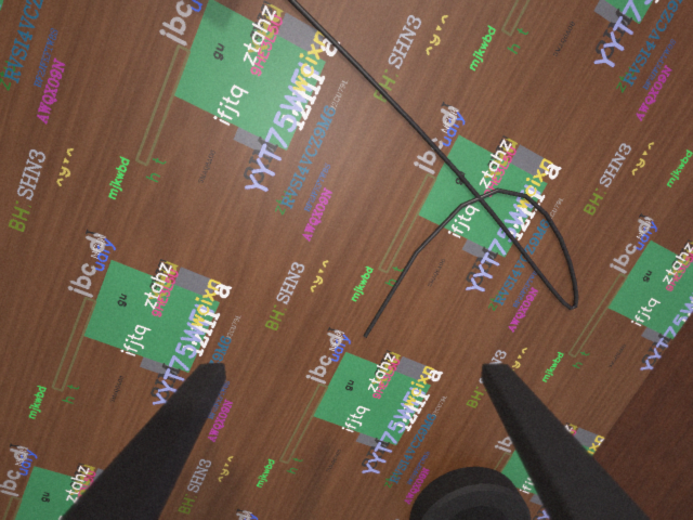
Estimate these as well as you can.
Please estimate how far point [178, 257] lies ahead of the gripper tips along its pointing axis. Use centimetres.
About 14.4 centimetres.
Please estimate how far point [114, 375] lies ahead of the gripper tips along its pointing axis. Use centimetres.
About 13.5 centimetres.
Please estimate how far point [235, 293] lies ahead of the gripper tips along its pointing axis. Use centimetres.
About 14.7 centimetres.
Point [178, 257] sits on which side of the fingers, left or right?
Hmm, left.
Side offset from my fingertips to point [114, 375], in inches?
6.0 inches to the left, approximately.
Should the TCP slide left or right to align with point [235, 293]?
Left, no doubt.
